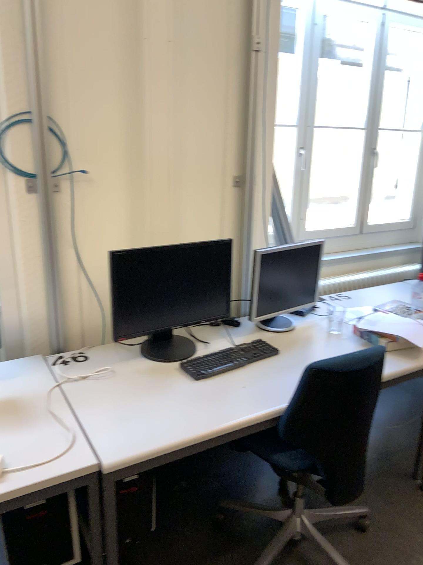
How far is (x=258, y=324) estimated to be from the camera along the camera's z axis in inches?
90.6

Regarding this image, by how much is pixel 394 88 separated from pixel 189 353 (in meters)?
3.16

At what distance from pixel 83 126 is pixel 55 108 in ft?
0.42

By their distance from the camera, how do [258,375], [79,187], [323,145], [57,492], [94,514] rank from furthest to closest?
[323,145] > [79,187] > [258,375] > [94,514] > [57,492]

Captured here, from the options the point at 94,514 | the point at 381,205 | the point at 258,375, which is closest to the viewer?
the point at 94,514

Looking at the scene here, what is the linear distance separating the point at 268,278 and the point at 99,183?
89 centimetres

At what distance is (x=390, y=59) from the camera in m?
3.67

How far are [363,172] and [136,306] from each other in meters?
2.37

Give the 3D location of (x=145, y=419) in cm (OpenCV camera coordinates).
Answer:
(-21, 47, 153)

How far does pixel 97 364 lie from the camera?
1.89m

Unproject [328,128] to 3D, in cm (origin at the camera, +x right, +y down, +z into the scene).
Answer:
(83, -104, 329)

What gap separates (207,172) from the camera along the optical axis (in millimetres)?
2281

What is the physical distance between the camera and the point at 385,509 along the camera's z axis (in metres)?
2.14

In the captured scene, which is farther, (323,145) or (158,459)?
(323,145)

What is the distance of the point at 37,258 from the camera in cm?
193

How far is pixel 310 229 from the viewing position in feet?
11.1

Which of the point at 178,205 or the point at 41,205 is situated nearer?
the point at 41,205

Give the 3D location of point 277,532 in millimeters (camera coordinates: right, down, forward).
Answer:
(275, 1049, 1924)

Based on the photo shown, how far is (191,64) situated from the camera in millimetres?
2098

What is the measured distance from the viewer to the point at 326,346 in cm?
212

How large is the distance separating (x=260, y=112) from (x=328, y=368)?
4.46 ft

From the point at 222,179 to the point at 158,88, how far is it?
539 millimetres

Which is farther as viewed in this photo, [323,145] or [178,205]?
[323,145]
